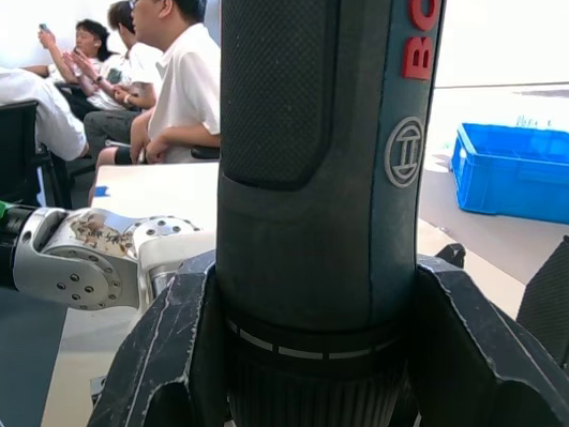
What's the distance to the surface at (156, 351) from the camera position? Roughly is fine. 60mm
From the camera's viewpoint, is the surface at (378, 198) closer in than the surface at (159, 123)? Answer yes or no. yes
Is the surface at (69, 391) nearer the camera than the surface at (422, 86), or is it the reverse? the surface at (422, 86)
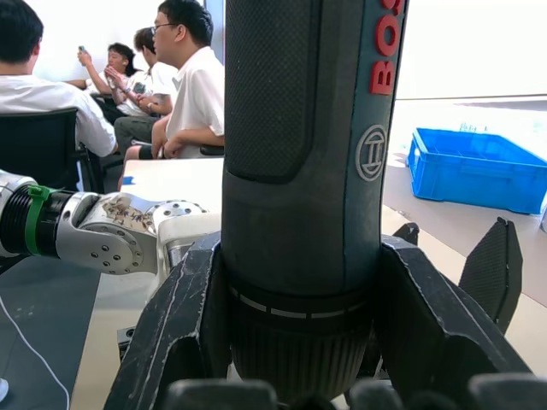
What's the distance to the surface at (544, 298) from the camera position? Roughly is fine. 304mm
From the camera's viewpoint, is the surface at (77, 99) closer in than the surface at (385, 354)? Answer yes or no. no
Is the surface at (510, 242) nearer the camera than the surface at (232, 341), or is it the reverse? the surface at (232, 341)
